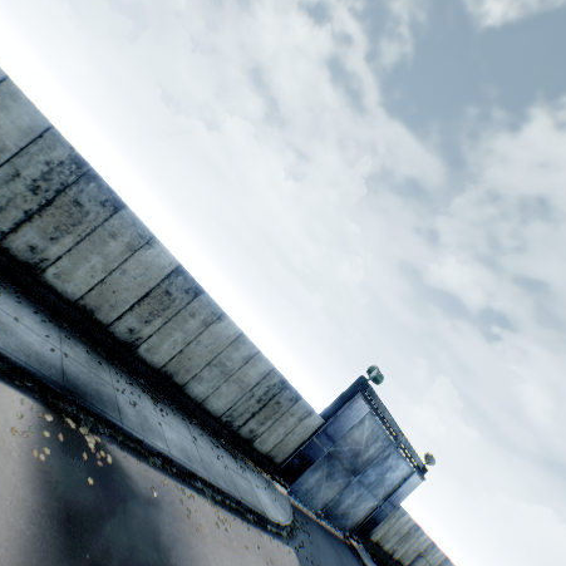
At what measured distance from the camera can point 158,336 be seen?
12.5 metres

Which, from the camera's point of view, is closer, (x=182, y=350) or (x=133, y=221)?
(x=133, y=221)

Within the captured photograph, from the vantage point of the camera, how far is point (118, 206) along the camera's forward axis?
1008cm

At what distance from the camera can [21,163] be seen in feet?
28.1

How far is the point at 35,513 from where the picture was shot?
5824mm

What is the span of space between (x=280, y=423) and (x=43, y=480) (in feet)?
38.9

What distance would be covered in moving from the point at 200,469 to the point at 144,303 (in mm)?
5119

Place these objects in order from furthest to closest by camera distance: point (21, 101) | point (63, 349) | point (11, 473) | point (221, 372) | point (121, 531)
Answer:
point (221, 372)
point (63, 349)
point (21, 101)
point (121, 531)
point (11, 473)

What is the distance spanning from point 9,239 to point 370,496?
23.1m

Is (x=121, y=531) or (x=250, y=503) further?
(x=250, y=503)

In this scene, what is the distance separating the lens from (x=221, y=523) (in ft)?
36.7

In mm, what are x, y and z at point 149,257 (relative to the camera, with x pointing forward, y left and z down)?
(11154, 3815, -730)

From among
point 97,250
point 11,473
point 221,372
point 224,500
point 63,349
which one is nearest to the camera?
point 11,473

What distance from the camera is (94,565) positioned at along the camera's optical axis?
619 centimetres

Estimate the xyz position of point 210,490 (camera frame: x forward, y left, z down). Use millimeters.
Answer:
(12060, 2178, 6023)

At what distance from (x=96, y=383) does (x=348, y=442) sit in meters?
14.2

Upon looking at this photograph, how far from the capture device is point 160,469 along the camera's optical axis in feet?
33.5

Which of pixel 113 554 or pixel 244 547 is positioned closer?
pixel 113 554

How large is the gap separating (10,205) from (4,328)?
9.68ft

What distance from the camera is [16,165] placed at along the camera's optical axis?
28.0 ft

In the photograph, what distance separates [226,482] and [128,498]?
553 cm

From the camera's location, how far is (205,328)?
13.2m

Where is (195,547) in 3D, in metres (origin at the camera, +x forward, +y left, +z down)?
(9.13, 1.97, 5.80)
